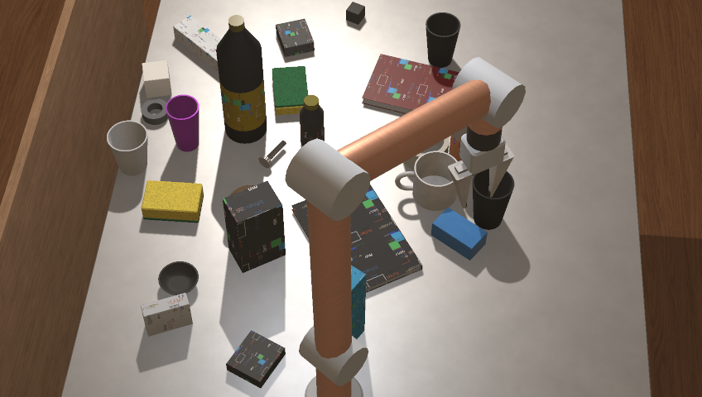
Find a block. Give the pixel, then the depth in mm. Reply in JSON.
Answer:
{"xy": [459, 233], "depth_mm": 2381}

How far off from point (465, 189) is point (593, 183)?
50.4 cm

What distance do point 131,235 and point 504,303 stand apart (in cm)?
73.5

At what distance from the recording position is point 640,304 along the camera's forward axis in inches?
91.88

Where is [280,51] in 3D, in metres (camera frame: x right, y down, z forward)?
(-0.156, -0.323, 2.726)

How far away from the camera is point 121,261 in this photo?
2.385m

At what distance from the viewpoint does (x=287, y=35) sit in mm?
2717

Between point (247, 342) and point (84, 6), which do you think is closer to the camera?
point (247, 342)

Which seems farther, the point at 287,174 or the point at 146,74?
the point at 146,74

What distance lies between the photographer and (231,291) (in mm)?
2345

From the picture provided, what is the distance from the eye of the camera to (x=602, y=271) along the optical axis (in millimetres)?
2379

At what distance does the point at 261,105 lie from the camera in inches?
98.51

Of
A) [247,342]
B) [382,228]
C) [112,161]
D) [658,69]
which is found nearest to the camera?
[247,342]

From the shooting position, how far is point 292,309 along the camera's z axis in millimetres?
2322

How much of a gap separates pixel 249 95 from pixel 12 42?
162.3 centimetres

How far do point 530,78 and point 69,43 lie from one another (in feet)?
3.223

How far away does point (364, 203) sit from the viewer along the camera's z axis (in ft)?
8.062

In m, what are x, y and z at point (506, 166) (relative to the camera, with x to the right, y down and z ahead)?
(0.263, -0.054, 2.098)
